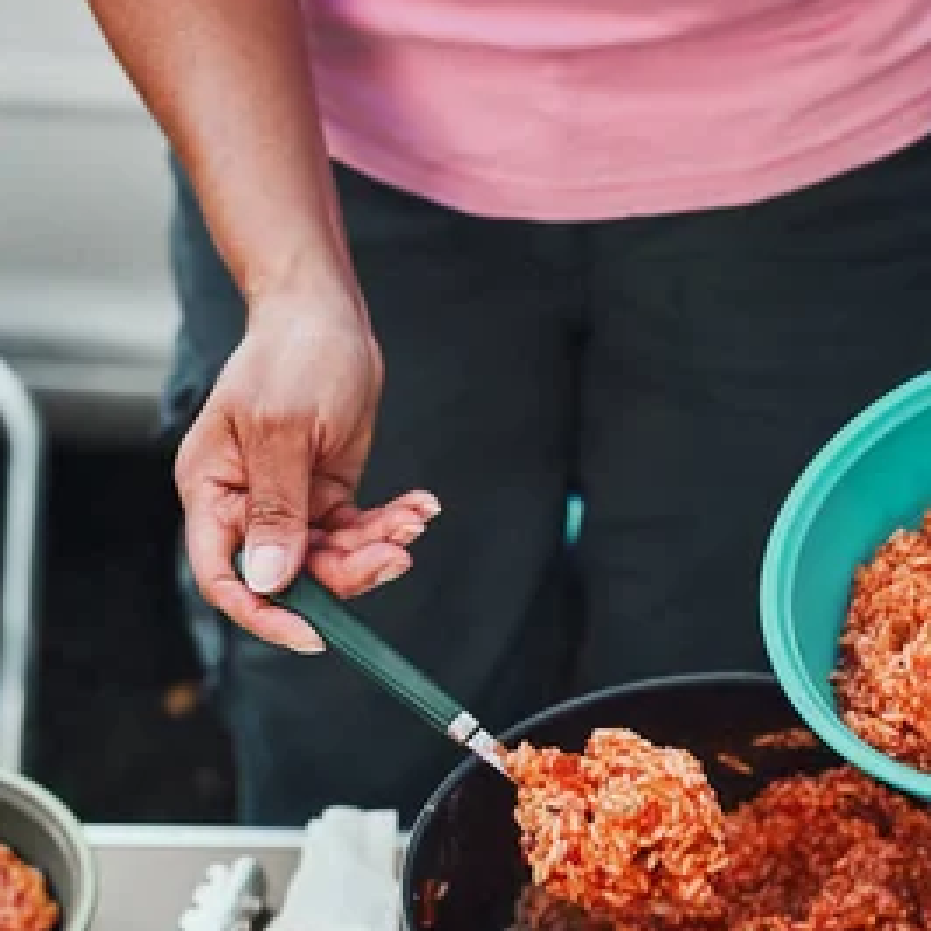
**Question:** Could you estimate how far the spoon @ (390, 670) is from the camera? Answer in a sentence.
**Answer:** Looking through the camera, the spoon @ (390, 670) is about 116.5 centimeters away.

